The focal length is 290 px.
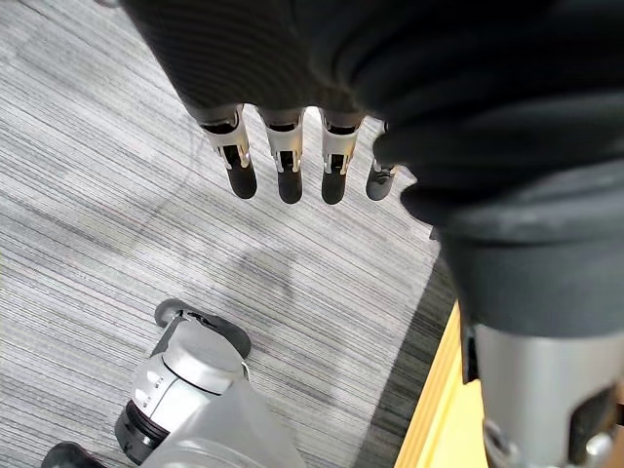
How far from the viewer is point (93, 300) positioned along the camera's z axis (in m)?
0.498

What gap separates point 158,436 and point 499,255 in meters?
0.301

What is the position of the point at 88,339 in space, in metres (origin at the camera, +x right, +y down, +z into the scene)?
(-0.386, 0.159, 0.491)

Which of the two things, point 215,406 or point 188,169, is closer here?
point 215,406

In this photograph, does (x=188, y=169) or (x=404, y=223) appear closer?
(x=188, y=169)

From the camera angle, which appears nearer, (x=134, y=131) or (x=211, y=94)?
(x=211, y=94)

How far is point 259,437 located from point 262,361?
372 mm

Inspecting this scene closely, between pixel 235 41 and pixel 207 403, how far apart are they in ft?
0.857

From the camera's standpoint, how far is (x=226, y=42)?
0.212ft

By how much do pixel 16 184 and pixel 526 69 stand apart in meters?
0.688

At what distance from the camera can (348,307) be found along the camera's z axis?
2.078ft

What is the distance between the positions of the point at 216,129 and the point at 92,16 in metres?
0.672

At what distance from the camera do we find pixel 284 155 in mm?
176

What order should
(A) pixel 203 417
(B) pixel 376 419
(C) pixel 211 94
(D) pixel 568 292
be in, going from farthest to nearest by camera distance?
(B) pixel 376 419 → (A) pixel 203 417 → (C) pixel 211 94 → (D) pixel 568 292

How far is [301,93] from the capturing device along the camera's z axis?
8.3 cm

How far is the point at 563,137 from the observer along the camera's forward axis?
0.041 meters

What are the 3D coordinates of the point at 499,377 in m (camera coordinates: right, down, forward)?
(0.036, 0.027, 0.061)

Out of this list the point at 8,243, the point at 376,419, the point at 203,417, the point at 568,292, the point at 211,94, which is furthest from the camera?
the point at 376,419

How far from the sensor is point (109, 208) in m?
0.516

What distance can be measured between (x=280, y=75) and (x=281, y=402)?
0.613 m

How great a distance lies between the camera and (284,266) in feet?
1.965

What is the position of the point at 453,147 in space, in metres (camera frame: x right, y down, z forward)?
(0.022, -0.016, 0.049)

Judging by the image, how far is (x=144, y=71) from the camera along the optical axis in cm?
55.1
